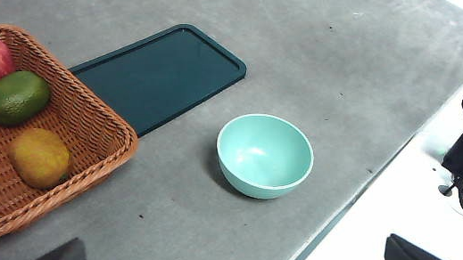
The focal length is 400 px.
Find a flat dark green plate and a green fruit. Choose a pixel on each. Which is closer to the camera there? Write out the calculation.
Flat dark green plate: pixel (160, 77), depth ~ 62.3 cm
Green fruit: pixel (17, 96), depth ~ 47.9 cm
Comparison: 47.9 < 62.3
Answer: green fruit
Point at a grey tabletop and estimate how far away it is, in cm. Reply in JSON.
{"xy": [319, 43], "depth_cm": 76.5}
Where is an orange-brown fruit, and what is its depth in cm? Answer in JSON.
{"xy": [39, 158], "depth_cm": 43.0}
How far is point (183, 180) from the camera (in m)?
0.510
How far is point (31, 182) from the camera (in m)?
0.435
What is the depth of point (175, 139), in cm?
55.2
